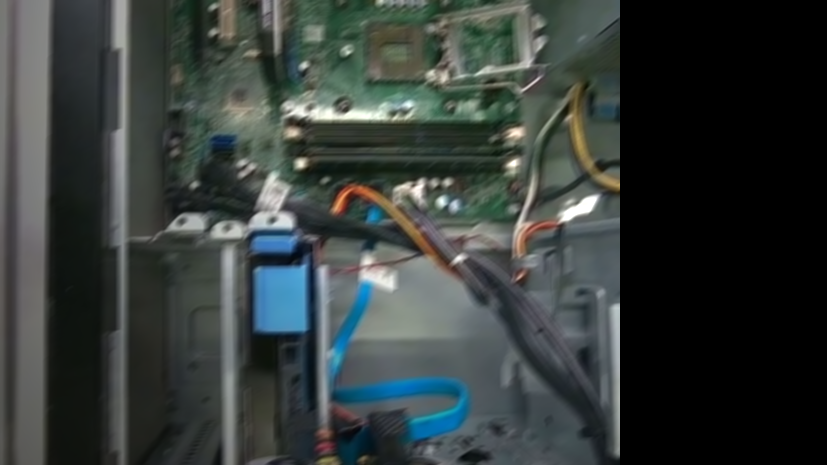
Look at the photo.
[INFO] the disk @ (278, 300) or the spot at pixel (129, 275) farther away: spot at pixel (129, 275)
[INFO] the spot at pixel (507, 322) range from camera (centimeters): 25.7
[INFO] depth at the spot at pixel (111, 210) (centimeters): 18.8
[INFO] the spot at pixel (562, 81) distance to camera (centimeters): 34.1
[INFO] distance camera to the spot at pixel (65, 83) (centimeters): 18.5
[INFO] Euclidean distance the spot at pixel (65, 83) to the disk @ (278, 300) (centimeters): 11.4
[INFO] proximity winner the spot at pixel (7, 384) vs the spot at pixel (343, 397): spot at pixel (343, 397)
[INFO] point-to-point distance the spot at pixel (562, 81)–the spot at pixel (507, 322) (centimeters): 18.6
